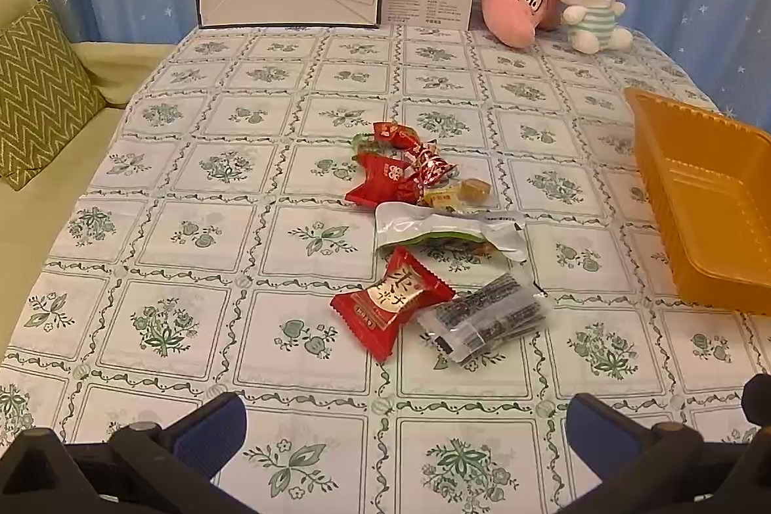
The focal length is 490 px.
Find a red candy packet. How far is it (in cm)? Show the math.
Pixel: (377, 311)
Edges: (353, 334), (425, 267)
Size in pixels = √((425 - 353)² + (334 - 267)²) = 98 px
Actual size ≈ 6.4 cm
Distance from the camera = focal length · actual size / size in pixels = 490 · 6.4 / 98 = 32.0 cm
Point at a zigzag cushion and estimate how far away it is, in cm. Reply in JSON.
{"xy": [23, 92], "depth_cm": 84.2}
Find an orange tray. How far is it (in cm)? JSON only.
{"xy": [749, 240], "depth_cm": 42.5}
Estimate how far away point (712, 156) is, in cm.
48.7
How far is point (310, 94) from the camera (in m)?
0.509
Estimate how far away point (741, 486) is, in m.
0.062
